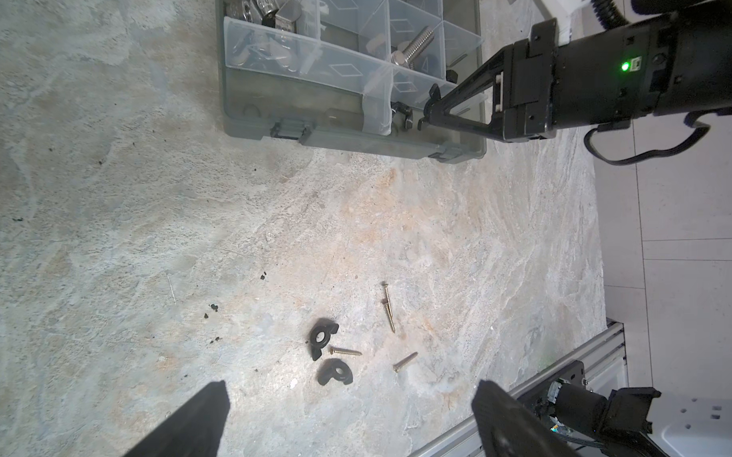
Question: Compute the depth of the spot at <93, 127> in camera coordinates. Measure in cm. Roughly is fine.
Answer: 19 centimeters

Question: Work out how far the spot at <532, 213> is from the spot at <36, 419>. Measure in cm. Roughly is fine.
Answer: 62 centimeters

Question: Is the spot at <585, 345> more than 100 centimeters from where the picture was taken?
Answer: No

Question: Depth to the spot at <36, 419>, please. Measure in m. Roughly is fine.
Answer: 0.16 meters

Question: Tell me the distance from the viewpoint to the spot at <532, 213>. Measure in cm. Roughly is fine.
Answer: 49 centimeters

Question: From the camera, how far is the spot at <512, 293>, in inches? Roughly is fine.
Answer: 18 inches

